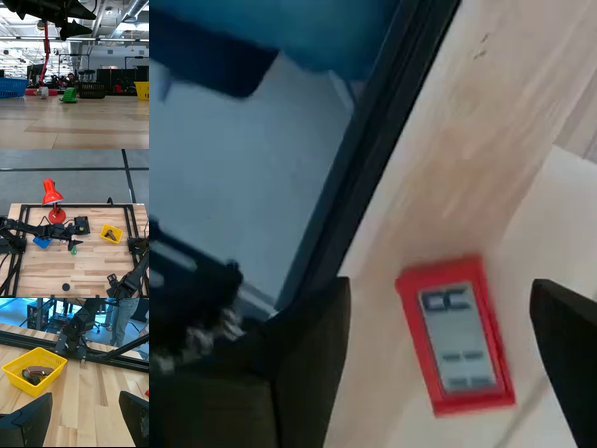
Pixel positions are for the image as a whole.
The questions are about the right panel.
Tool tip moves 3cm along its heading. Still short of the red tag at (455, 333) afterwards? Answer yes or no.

yes

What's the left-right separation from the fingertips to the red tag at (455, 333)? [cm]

right 1.1cm

